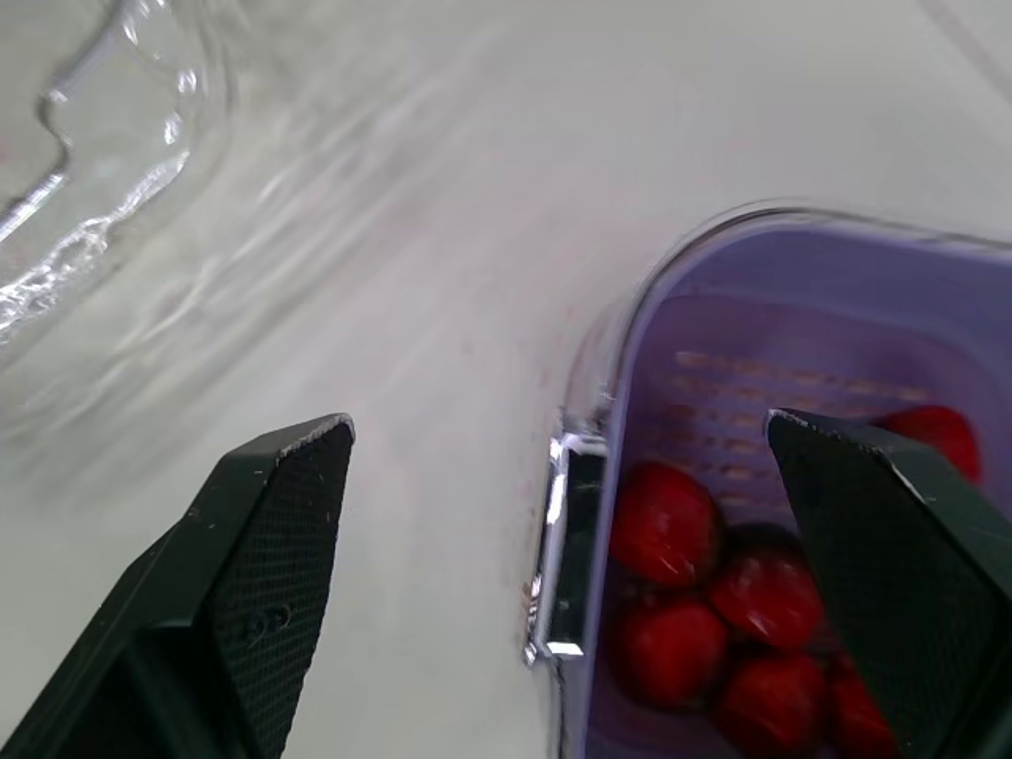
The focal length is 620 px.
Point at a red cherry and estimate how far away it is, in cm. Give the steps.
Position in the image: (666, 528)
Edge pixels: (651, 579), (685, 475)
Size in pixels = √((685 - 651)² + (579 - 475)²) = 109 px
Physical size ≈ 2.8 cm
Depth = focal length · physical size / size in pixels = 620 · 2.8 / 109 = 15.9 cm
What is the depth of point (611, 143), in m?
0.196
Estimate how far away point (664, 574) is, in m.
0.155
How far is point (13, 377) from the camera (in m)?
0.177
